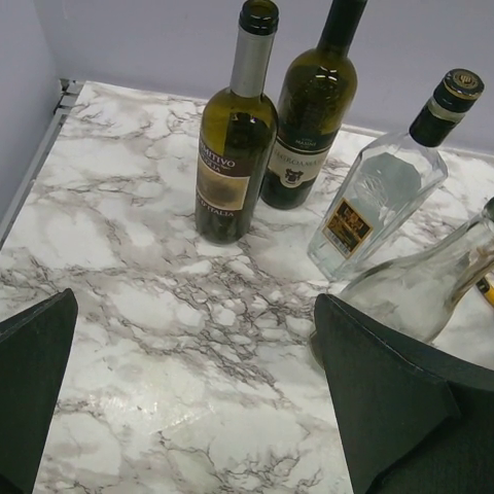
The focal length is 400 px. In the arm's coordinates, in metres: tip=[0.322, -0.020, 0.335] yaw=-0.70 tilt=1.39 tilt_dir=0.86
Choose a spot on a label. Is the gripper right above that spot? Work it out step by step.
Label: at (346, 231)
Going straight down, the gripper lands at: (179, 419)
Gap right in the picture ≈ 0.169 m
Gap up in the picture ≈ 0.176 m
Picture right, in the arm's axes = (cos(yaw), sin(yaw)) = (cos(-0.70), sin(-0.70)) = (0.765, -0.644)
Picture up, in the arm's axes = (-sin(yaw), cos(yaw)) = (0.644, 0.765)
Move = gap right · picture right + gap up · picture up = 0.169 · (0.765, -0.644) + 0.176 · (0.644, 0.765) = (0.243, 0.026) m
Goal = tip + move = (0.322, -0.020) + (0.243, 0.026) = (0.565, 0.006) m
Distance to move = √(0.243² + 0.026²) = 0.244 m
Lined up (within 0.02 m)? 0.244 ≥ 0.02, so no
